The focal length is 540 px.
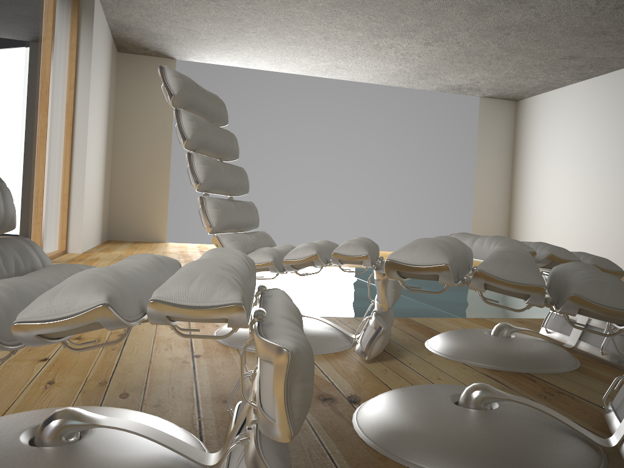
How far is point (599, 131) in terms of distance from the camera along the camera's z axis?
6817mm

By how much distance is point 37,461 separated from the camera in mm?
849

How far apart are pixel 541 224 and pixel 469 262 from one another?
7.02 metres

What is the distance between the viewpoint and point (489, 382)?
1622 mm

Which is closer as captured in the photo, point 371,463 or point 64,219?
point 371,463

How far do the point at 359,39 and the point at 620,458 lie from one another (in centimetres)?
547

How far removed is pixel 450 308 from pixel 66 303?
2577 millimetres

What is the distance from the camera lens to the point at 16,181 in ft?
11.0

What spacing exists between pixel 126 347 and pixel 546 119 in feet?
24.5

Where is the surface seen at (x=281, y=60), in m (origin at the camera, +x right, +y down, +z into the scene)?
(-0.40, -2.03, 6.96)

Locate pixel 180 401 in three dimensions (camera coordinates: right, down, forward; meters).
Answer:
(-0.32, 0.45, 1.32)

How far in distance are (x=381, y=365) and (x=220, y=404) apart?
0.62 m

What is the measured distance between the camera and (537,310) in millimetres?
3102

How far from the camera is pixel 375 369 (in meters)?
1.70

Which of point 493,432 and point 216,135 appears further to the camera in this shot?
point 216,135

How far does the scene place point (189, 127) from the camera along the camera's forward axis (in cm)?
188

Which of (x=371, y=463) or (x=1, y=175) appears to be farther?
(x=1, y=175)

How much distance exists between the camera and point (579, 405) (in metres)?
1.46

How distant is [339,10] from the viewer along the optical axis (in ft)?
17.0

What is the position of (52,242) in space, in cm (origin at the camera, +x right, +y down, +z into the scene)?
(-214, 21, 445)

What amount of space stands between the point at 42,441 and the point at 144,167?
6.54 metres

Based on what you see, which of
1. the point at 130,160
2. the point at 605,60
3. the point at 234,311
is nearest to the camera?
the point at 234,311

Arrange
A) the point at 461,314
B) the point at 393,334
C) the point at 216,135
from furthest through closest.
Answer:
the point at 461,314 → the point at 393,334 → the point at 216,135
